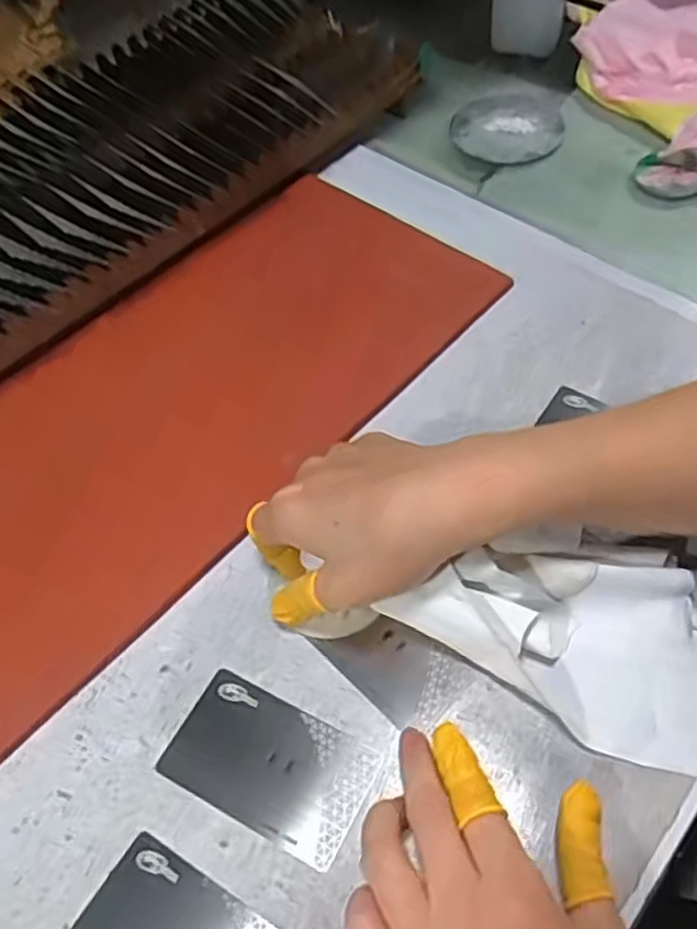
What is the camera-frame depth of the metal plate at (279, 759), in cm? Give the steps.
Edge pixels: (189, 712), (360, 817)
Physical size parallel to the image plane ≈ 8.7 cm
Size in pixels = sqrt((360 - 189)^2 + (817 - 712)^2) = 201 px
Focal length ≈ 730 px
Depth = focal length * physical size / size in pixels = 730 * 8.7 / 201 = 31.6 cm
